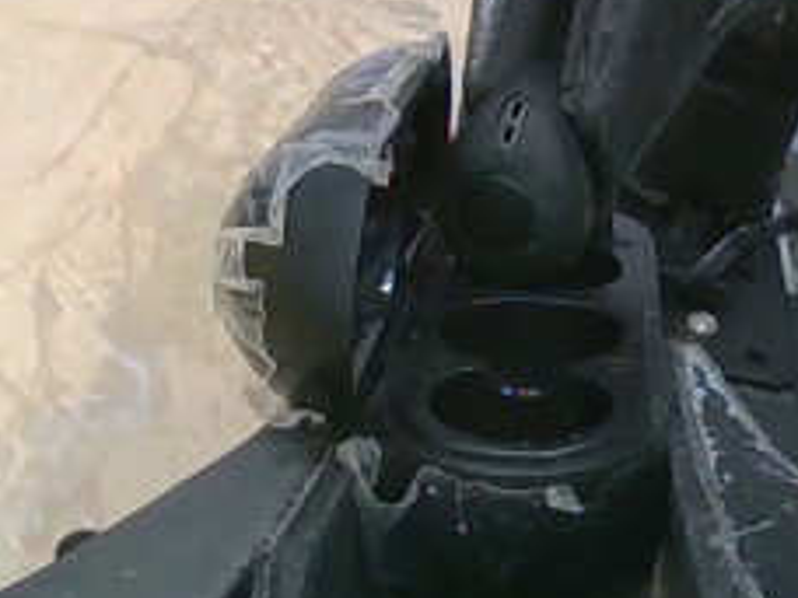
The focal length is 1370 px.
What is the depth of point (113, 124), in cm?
45.4
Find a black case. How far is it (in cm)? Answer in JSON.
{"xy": [509, 417], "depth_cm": 11.5}
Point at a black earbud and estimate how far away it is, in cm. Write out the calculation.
Pixel: (516, 180)
Opposite edges: (473, 114), (563, 275)
Span in the image = sqrt((563 - 473)**2 + (275 - 114)**2) = 184 px
Real span ~ 1.8 cm
Distance = focal length * real span / span in the image = 1370 * 1.8 / 184 = 13.4 cm
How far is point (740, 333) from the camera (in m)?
0.449
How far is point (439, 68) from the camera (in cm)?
13.8
